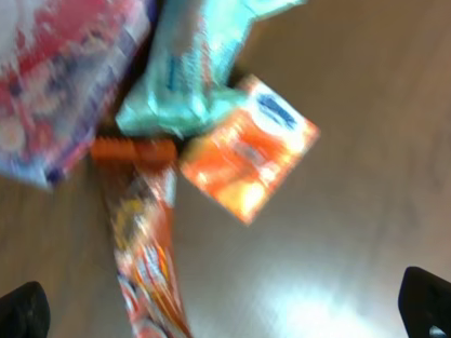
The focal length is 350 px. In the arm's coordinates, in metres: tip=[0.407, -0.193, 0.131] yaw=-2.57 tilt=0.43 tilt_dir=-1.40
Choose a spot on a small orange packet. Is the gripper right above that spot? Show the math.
Small orange packet: pixel (240, 160)
Going straight down, the gripper lands at: (178, 227)
Offset right in the image ≈ 0.034 m
Offset up in the image ≈ 0.044 m
Image right, in the arm's axes = (cos(yaw), sin(yaw)) = (cos(-2.57), sin(-2.57)) = (-0.841, -0.541)
Image up, in the arm's axes = (-sin(yaw), cos(yaw)) = (0.541, -0.841)
Move = offset right × image right + offset up × image up = 0.034 × (-0.841, -0.541) + 0.044 × (0.541, -0.841) = (-0.005, -0.055) m
New position = tip + move = (0.407, -0.193) + (-0.005, -0.055) = (0.402, -0.248) m
Distance to move = √((-0.005)² + (-0.055)²) = 0.055 m
Lined up (within 0.02 m)? 0.055 ≥ 0.02, so no
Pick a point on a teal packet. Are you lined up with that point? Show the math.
Teal packet: pixel (180, 100)
Going straight down, the gripper lands at: (178, 227)
Offset right in the image ≈ -0.001 m
Offset up in the image ≈ 0.073 m
Image right, in the arm's axes = (cos(yaw), sin(yaw)) = (cos(-2.57), sin(-2.57)) = (-0.841, -0.541)
Image up, in the arm's axes = (-sin(yaw), cos(yaw)) = (0.541, -0.841)
Move = offset right × image right + offset up × image up = -0.001 × (-0.841, -0.541) + 0.073 × (0.541, -0.841) = (0.040, -0.061) m
New position = tip + move = (0.407, -0.193) + (0.040, -0.061) = (0.447, -0.254) m
Distance to move = √(0.040² + (-0.061)²) = 0.073 m
Lined up (within 0.02 m)? 0.073 ≥ 0.02, so no
